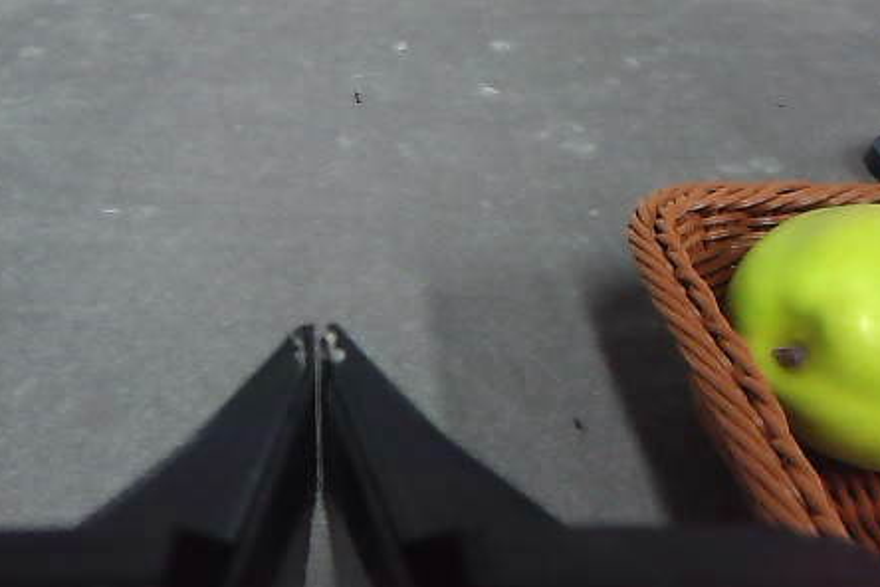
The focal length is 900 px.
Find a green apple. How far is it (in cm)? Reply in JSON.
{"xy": [833, 296], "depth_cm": 23.4}
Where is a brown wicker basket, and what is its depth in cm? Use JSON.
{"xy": [692, 231], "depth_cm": 29.3}
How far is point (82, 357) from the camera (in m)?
0.327
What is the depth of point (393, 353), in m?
0.327
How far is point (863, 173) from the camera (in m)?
0.441
